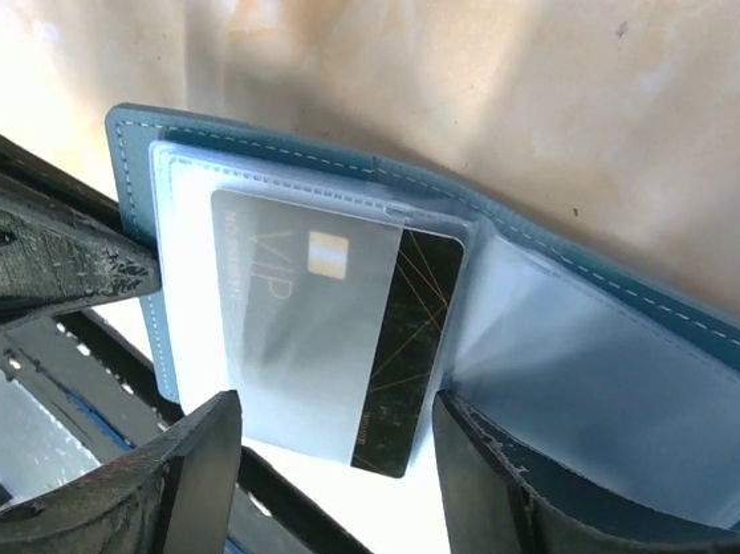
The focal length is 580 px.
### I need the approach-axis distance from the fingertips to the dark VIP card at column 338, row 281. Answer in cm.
The dark VIP card at column 338, row 281: 0.8 cm.

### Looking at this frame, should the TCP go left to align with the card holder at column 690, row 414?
No.

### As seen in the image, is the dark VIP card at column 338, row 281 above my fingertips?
Yes.

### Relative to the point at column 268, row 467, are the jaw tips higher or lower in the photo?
The jaw tips are higher in the photo.

